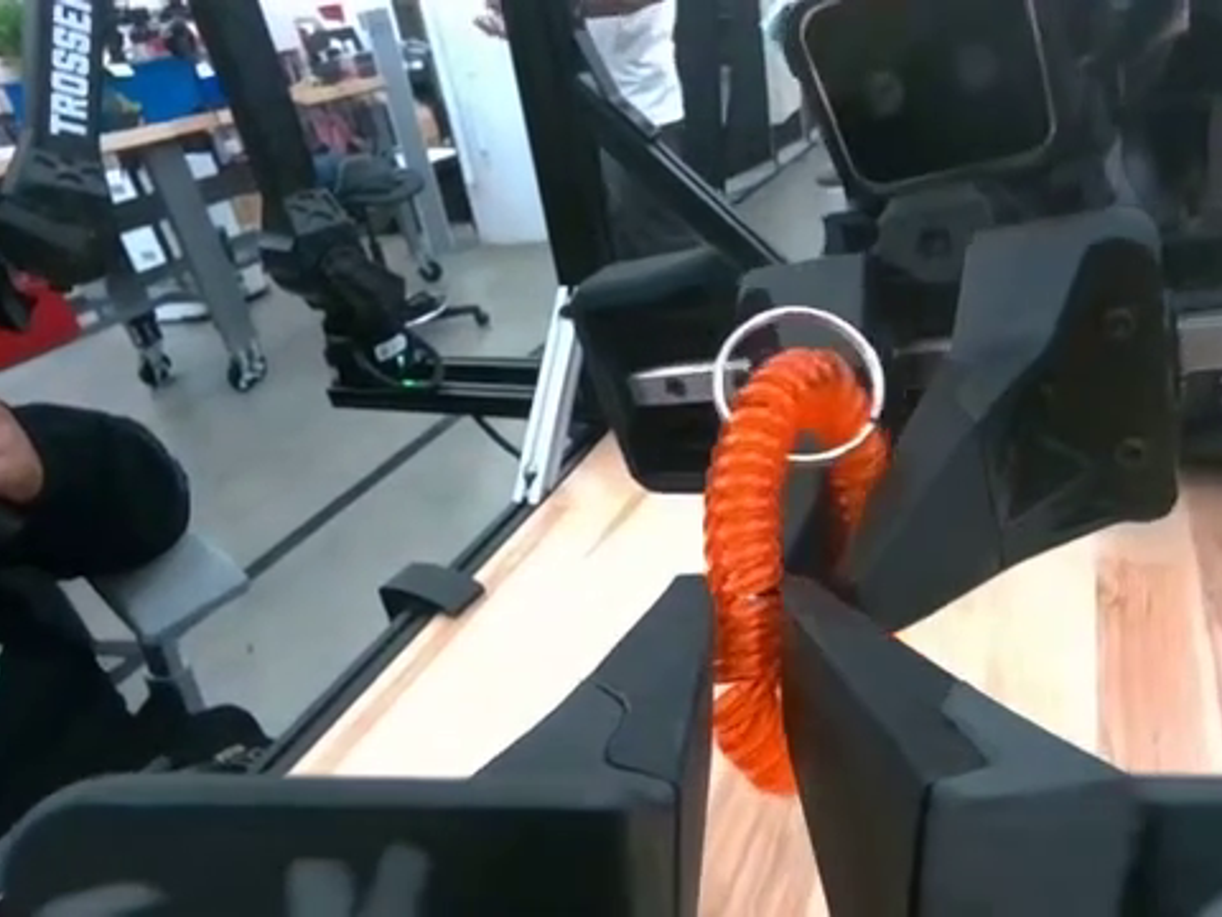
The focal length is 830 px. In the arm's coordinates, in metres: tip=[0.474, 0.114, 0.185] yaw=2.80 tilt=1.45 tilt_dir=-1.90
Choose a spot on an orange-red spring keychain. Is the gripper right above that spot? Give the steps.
Orange-red spring keychain: pixel (800, 396)
Spot straight below the gripper: (743, 605)
Gap right in the picture ≈ 0.012 m
Gap up in the picture ≈ 0.024 m
Picture right, in the arm's axes = (cos(yaw), sin(yaw)) = (cos(2.80), sin(2.80)) = (-0.942, 0.335)
Picture up, in the arm's axes = (-sin(yaw), cos(yaw)) = (-0.335, -0.942)
Move = gap right * picture right + gap up * picture up = 0.012 * (-0.942, 0.335) + 0.024 * (-0.335, -0.942) = (-0.019, -0.019) m
New position = tip + move = (0.474, 0.114) + (-0.019, -0.019) = (0.455, 0.095) m
Length of the move = sqrt((-0.019)^2 + (-0.019)^2) = 0.027 m
Lined up (within 0.02 m)? 0.027 >= 0.02, so no
